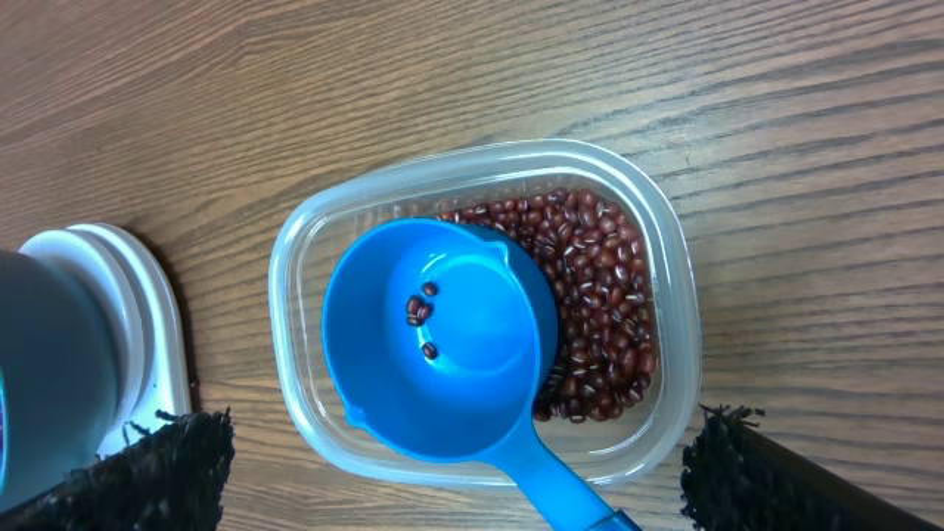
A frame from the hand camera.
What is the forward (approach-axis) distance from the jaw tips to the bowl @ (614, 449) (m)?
0.045 m along the approach axis.

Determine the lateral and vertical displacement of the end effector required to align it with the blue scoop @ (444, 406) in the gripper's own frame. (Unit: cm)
It's 1.0 cm to the left and 6.4 cm down.

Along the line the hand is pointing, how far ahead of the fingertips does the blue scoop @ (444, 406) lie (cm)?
8.3 cm.

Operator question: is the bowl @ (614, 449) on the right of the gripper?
yes

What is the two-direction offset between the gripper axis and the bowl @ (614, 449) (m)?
In gripper coordinates, pointing the fingers straight at the bowl @ (614, 449) calls for a shift of 0.048 m to the right and 0.049 m down.

